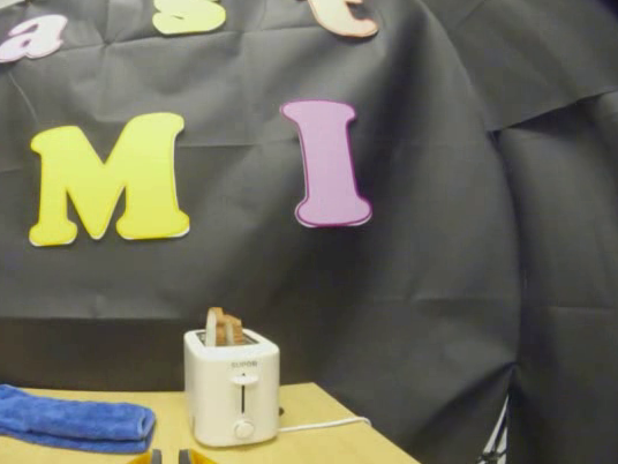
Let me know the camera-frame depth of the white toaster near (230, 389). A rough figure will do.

43 cm.

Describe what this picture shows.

A white toaster with bread sticking out of the top stands on a light wooden table beside a folded blue towel, in front of a black backdrop with colourful letters on it.

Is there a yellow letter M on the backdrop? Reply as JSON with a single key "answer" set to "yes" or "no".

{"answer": "yes"}

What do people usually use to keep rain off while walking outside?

An umbrella

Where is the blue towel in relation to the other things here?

The blue towel is on the table, to the left of the white toaster.

